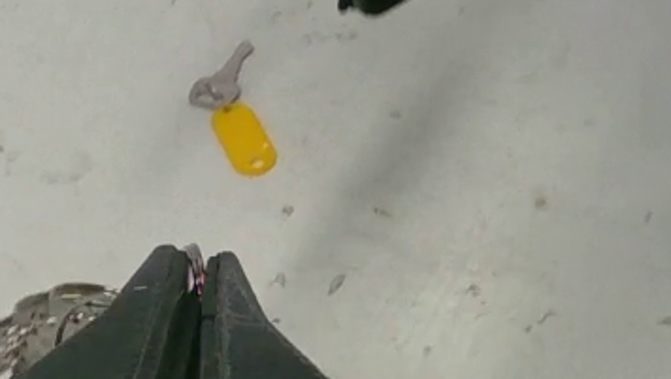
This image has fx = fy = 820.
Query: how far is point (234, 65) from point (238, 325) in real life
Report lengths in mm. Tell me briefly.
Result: ~338 mm
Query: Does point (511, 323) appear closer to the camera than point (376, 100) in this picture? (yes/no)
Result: Yes.
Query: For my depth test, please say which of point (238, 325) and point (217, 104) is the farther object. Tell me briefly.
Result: Point (217, 104), I'd say.
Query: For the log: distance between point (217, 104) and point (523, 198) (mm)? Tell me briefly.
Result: That's roughly 154 mm.
